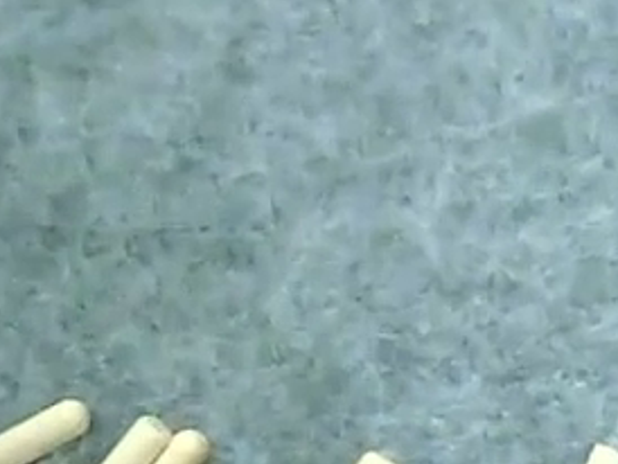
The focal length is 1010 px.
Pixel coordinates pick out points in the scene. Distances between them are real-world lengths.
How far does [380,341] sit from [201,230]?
0.030m

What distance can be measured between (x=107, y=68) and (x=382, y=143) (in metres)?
0.042

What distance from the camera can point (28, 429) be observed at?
15.3cm

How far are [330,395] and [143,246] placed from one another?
0.114 feet

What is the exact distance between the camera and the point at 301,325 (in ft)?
0.481

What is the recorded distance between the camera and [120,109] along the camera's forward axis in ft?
0.511

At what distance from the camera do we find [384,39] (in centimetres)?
14.6

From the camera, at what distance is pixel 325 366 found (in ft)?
0.477

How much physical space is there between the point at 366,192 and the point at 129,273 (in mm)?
37

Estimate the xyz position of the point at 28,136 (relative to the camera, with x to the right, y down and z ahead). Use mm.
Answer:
(-40, -13, 159)

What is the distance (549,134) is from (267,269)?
0.044 metres

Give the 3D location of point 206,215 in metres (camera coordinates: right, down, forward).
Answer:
(-0.014, -0.002, 0.152)

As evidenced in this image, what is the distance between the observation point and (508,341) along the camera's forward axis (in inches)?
5.46

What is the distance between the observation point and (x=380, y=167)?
145 millimetres

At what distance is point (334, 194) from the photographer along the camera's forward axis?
14.7 centimetres

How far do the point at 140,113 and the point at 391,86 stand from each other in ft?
0.120

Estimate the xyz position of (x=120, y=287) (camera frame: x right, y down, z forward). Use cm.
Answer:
(-2.7, 0.8, 15.4)

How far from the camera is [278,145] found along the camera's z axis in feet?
0.490
